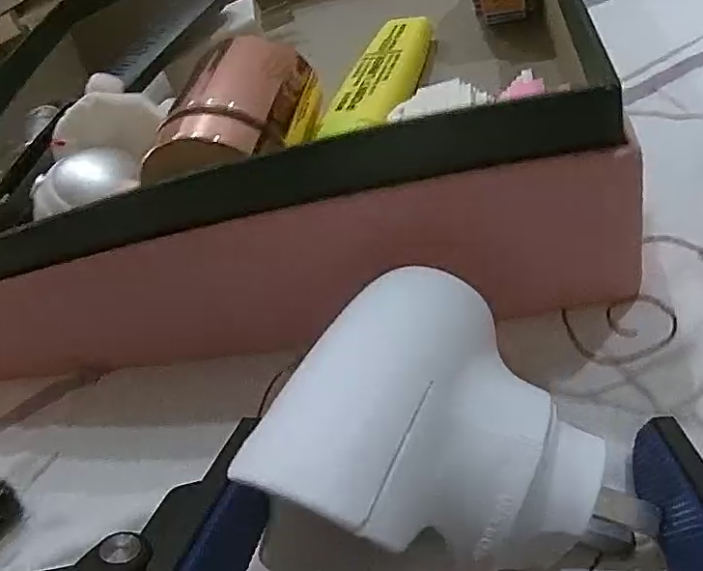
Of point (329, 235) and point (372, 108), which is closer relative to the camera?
point (329, 235)

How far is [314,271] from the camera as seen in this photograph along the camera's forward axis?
12.8 centimetres

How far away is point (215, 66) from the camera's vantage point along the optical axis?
169 millimetres

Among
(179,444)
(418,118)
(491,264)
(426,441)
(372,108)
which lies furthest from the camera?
(372,108)

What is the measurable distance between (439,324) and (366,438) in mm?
21

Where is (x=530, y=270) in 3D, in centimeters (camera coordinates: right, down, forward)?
(3.7, -0.3, 12.0)

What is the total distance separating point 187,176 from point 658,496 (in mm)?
106

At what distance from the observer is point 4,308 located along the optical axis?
15.7cm

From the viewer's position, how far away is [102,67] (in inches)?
12.95

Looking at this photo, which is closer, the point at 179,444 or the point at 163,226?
the point at 163,226

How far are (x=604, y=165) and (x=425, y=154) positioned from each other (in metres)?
0.032

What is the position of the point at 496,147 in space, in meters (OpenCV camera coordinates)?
(0.025, -0.024, 0.100)

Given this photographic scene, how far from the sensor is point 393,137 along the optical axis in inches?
4.02

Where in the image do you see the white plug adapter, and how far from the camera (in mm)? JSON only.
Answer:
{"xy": [408, 416], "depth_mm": 79}

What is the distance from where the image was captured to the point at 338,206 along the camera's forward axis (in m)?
0.112

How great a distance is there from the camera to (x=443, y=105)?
14.2cm

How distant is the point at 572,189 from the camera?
0.102 m

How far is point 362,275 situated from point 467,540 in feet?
0.203
